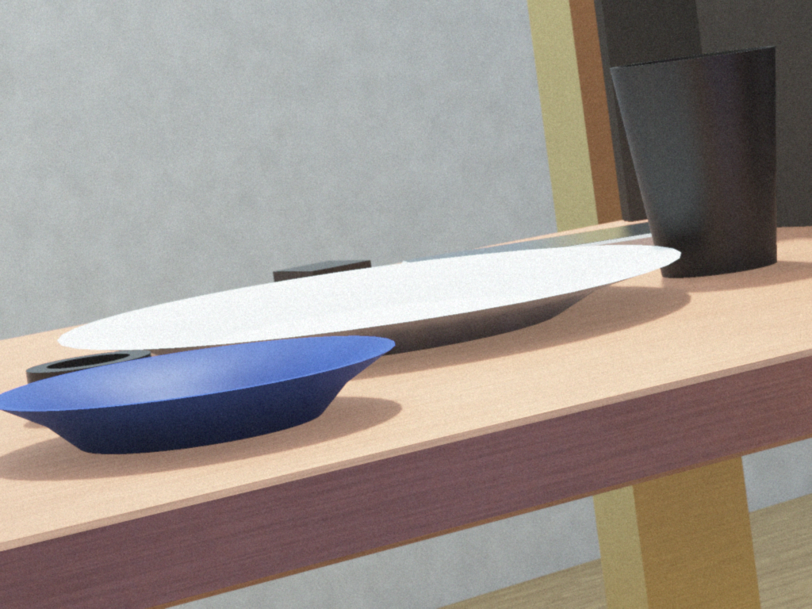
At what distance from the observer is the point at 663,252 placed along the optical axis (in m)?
1.137

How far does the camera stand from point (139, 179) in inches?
182.01

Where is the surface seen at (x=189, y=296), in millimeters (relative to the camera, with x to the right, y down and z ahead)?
(-384, -15, 4685)

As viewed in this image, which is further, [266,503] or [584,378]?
[584,378]

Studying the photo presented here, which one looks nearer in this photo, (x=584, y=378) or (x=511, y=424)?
(x=511, y=424)

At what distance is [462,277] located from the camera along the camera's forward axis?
1.219 metres

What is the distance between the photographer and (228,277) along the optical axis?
4.737m

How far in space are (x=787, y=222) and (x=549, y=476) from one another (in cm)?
56.4

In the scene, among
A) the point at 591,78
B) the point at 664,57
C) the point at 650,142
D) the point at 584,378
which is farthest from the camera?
the point at 591,78

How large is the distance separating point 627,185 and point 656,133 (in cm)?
34.0

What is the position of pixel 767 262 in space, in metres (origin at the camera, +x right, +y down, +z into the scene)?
(0.162, -0.019, 1.189)

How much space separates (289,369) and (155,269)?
3.715 metres

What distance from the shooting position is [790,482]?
220.81 inches

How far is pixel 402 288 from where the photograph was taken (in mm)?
1222

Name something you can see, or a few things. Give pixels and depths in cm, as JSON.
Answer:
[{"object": "plate", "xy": [191, 379], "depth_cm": 96.0}]

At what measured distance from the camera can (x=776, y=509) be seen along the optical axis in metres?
5.523

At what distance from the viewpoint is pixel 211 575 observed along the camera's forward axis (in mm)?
769

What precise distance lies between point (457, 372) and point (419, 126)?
405.3cm
